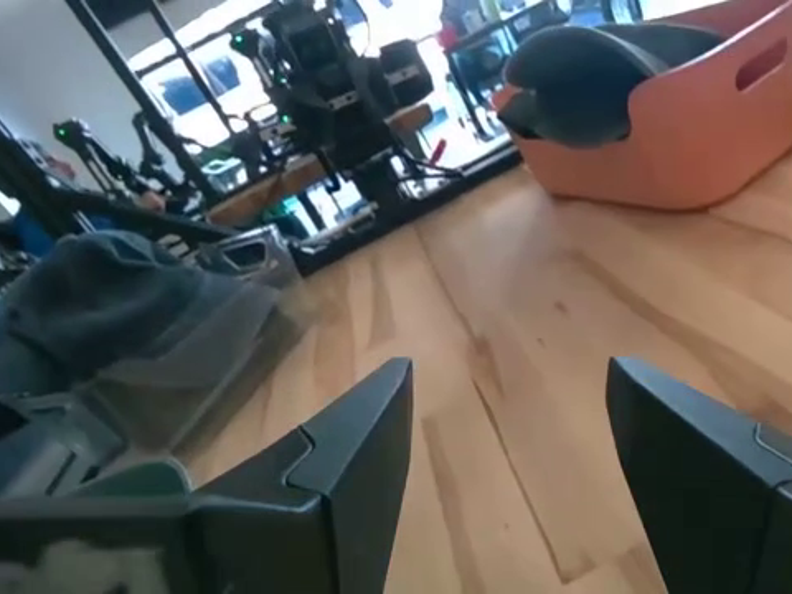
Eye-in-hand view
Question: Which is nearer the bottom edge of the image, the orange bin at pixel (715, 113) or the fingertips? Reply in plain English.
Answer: The fingertips are closer to the bottom edge than the orange bin at pixel (715, 113).

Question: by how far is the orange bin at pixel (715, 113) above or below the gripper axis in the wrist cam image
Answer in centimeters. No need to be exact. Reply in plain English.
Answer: In the end effector frame, the vertical misalignment between the approach axis and the orange bin is 5 centimetres up.

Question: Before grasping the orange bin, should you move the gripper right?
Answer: yep

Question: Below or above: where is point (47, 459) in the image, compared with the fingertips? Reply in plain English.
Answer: In the image, point (47, 459) is below the fingertips.

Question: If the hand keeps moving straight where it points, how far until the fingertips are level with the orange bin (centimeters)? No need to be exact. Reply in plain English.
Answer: The approach-axis offset between the TCP and the orange bin is 31 centimetres.

